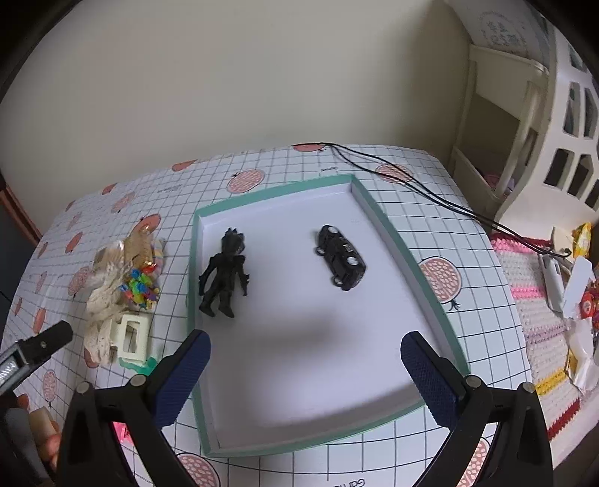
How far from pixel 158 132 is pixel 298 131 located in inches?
13.79

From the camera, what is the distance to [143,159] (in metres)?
0.46

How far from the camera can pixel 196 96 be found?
0.37 metres

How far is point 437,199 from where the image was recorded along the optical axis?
0.32 metres

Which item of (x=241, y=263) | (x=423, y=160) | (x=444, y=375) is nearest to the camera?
(x=444, y=375)

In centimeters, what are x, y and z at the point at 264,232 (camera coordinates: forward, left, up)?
(29.1, 5.0, 4.0)

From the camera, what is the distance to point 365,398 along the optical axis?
6.73 inches

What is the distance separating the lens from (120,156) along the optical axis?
1.455ft

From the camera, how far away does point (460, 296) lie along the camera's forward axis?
219mm

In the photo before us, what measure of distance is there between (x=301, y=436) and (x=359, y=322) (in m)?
0.12

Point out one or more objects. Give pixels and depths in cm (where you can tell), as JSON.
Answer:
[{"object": "crocheted mat", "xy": [539, 311]}, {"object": "shallow green-rimmed white tray", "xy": [393, 240], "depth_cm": 24.8}, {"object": "black cable", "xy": [412, 180]}, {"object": "black toy car", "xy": [341, 257], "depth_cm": 22.5}]

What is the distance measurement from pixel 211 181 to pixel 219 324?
287mm

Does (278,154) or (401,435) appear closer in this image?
(401,435)

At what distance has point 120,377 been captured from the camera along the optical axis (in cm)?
18.5

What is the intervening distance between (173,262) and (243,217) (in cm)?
11.7

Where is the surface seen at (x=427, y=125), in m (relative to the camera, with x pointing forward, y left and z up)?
(0.403, -0.286, 0.320)

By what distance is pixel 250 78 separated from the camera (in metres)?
0.35

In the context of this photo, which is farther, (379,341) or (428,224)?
(428,224)
